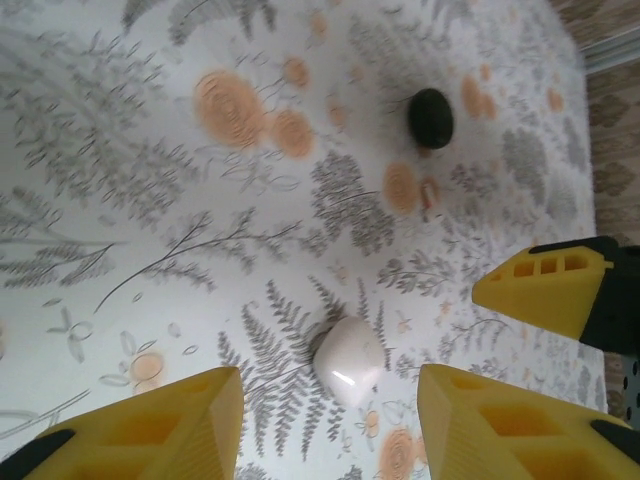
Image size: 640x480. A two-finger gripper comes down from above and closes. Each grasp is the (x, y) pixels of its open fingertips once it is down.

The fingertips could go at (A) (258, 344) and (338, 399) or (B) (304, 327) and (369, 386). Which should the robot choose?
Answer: B

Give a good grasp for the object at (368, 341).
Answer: [[330, 422], [351, 299]]

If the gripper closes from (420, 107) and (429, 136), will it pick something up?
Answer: No

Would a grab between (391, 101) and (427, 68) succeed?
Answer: No

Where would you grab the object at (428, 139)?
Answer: [[413, 79], [436, 162]]

